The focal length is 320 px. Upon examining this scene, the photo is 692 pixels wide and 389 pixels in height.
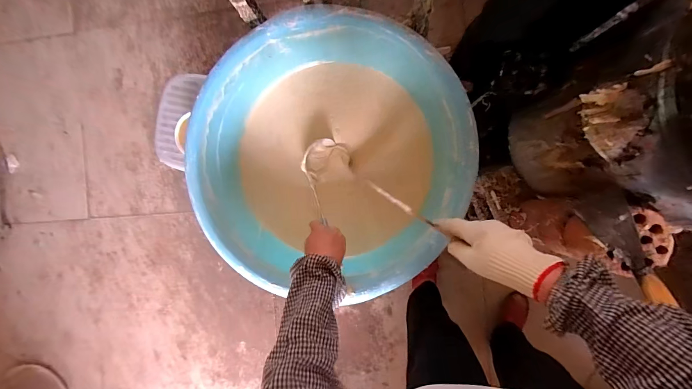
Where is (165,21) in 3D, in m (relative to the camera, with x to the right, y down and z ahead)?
(-0.770, -0.738, 1.349)

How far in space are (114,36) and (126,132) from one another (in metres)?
0.416

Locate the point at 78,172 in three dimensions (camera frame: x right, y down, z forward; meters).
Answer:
(-1.169, -0.097, 1.384)

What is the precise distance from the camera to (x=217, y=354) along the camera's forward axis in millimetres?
1316

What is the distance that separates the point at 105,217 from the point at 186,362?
2.344 feet

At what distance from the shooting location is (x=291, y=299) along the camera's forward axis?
42.8 cm

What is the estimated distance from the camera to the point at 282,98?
71.3 centimetres

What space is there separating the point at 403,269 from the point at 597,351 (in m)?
0.290

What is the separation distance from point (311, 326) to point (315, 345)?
22mm

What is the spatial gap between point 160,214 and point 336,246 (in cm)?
113.5

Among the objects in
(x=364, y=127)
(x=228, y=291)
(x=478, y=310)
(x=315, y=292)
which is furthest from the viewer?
(x=228, y=291)

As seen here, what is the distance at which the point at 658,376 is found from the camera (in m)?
0.268

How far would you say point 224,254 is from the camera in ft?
1.957

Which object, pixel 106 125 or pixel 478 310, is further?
pixel 106 125

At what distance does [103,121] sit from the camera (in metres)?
1.366

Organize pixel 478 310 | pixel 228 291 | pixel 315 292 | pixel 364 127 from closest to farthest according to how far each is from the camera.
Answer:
pixel 315 292
pixel 364 127
pixel 478 310
pixel 228 291

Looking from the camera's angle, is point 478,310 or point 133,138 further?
point 133,138

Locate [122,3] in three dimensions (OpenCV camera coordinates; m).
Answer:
(-0.956, -0.819, 1.355)

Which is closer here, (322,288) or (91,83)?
(322,288)

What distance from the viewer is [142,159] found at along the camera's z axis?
4.407 ft

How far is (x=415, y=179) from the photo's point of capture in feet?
2.350

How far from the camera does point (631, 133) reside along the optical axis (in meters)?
0.406

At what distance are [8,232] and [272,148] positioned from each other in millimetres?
1596
